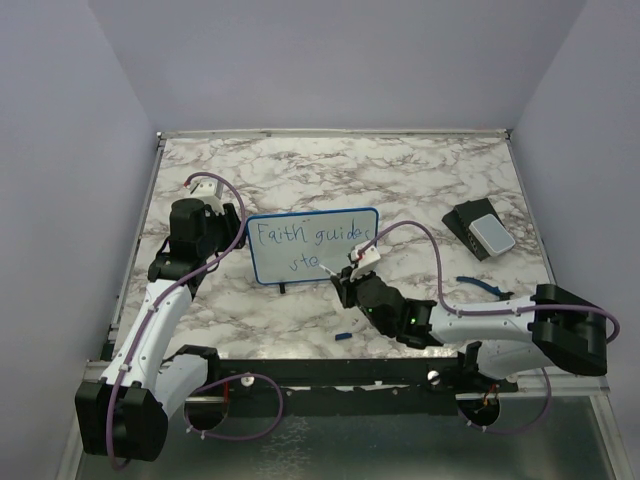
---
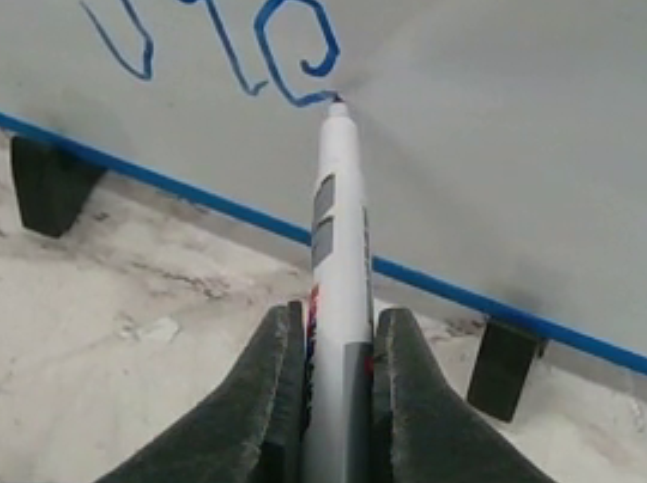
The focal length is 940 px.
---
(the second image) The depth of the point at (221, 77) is 8.6 inches.
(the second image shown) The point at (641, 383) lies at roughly 9.2 inches from the camera.
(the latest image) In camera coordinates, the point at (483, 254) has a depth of 8.6 inches.
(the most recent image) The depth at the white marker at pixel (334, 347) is 5.1 inches.
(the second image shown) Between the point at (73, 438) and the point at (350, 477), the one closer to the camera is the point at (350, 477).
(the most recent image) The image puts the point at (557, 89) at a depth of 6.8 inches.
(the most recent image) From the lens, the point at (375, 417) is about 4.5 inches away.
